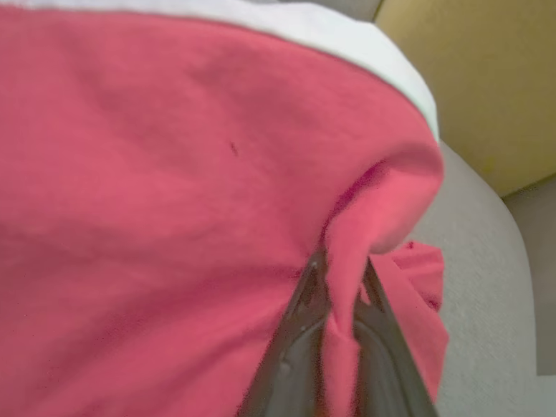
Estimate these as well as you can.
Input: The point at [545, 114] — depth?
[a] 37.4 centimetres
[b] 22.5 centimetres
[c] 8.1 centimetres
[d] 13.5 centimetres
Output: a
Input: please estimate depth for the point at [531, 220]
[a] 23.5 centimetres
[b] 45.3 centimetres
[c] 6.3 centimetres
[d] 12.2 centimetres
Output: b
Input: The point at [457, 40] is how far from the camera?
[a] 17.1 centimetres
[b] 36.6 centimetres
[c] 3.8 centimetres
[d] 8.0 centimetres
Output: b
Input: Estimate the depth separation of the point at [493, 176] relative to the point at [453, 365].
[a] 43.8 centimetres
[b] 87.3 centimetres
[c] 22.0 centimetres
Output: c
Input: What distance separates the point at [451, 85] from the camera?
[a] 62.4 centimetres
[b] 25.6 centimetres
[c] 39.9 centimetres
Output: c
